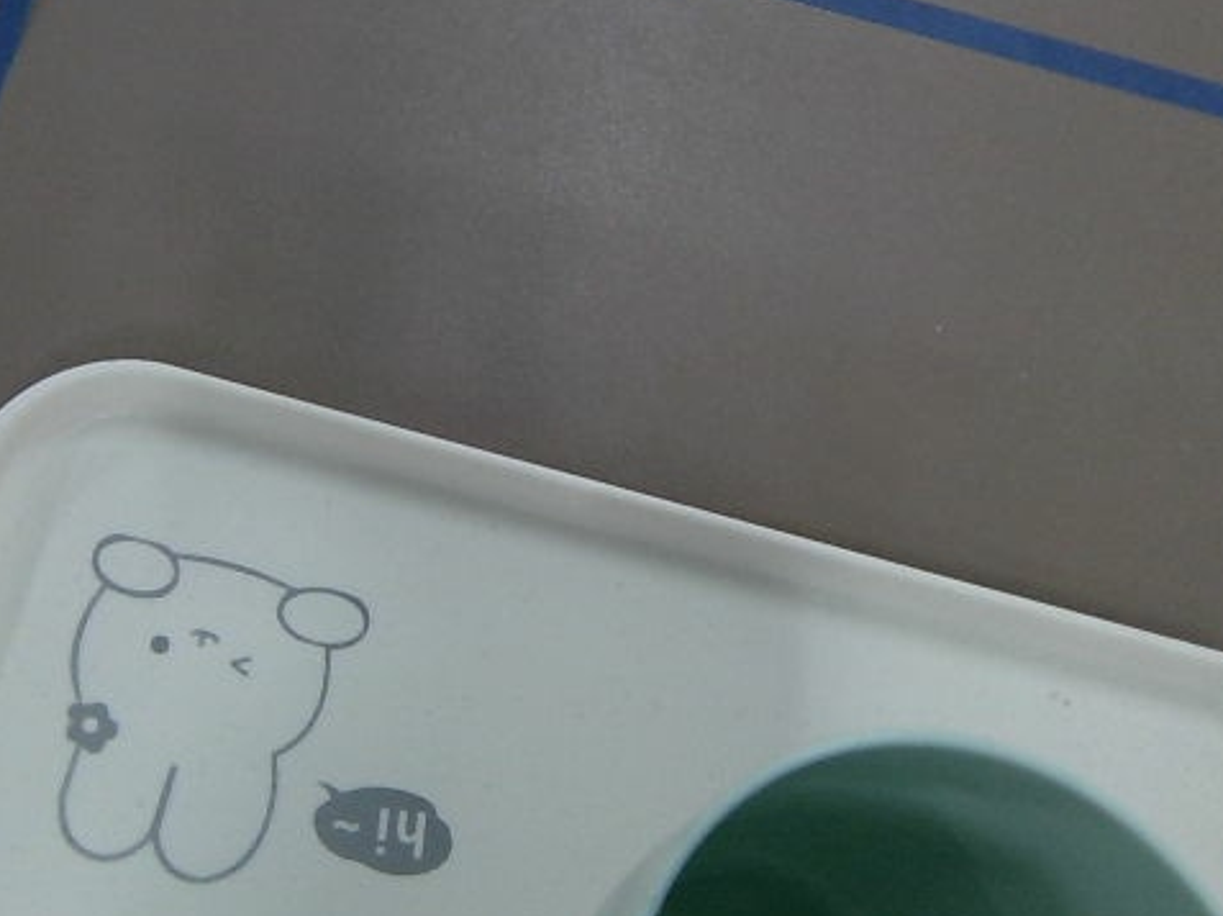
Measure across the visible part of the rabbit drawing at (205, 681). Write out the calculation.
Physical span: about 6.1 cm
Edge pixels: (159, 858), (237, 563)
Apparent span = sqrt((237 - 159)^2 + (858 - 563)^2) = 305 px
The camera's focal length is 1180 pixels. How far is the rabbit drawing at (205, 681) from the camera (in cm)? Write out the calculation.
Distance = focal length * physical span / apparent span = 1180 * 6.1 / 305 = 23.6 cm
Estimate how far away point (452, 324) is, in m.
0.279
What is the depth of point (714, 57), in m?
0.304
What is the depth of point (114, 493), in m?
0.258
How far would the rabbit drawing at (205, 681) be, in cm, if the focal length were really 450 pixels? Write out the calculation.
Distance = focal length * physical span / apparent span = 450 * 6.1 / 305 = 9.0 cm
